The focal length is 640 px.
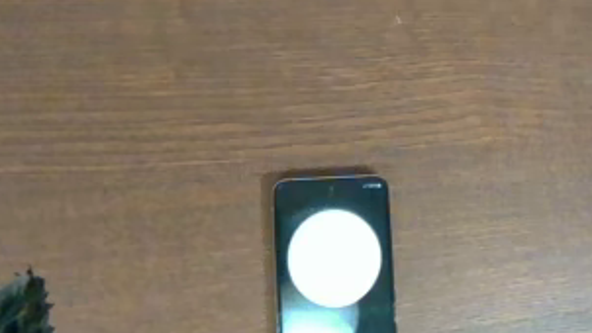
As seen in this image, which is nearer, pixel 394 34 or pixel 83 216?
pixel 83 216

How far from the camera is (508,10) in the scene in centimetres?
41.8

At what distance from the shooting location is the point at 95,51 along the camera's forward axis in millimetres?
385

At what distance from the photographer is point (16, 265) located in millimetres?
373

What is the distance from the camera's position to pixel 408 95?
40.6 centimetres

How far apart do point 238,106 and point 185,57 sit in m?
0.044

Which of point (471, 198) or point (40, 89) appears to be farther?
point (471, 198)

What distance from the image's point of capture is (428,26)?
410 millimetres

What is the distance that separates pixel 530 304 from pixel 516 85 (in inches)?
5.64

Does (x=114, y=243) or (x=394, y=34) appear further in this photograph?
(x=394, y=34)

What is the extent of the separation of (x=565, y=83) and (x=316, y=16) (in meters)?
0.178

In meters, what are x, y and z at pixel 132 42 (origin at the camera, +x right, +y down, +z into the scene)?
(-0.098, -0.076, 0.388)

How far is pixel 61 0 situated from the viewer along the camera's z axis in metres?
0.384

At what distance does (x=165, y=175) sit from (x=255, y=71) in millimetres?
82

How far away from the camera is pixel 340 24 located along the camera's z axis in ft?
1.324

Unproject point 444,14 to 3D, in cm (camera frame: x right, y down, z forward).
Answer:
(9.9, -10.2, 41.2)

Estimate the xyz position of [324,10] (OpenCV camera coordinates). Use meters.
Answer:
(0.019, -0.101, 0.403)

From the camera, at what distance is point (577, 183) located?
1.364 feet

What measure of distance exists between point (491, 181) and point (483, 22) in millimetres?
107

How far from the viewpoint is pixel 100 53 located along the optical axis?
0.385 m

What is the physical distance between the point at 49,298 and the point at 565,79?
0.349 m
